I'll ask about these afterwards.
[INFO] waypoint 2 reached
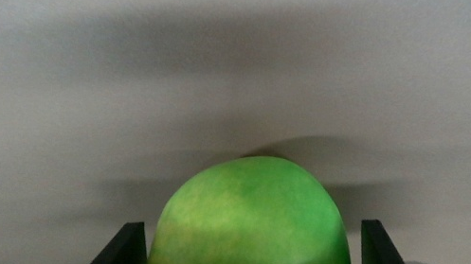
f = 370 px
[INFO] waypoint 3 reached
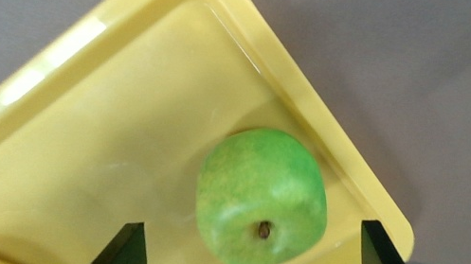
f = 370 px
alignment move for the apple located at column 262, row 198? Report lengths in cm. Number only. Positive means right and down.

[+0.3, -0.3]

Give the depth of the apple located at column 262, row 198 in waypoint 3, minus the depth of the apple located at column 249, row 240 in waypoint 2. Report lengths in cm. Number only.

7.2

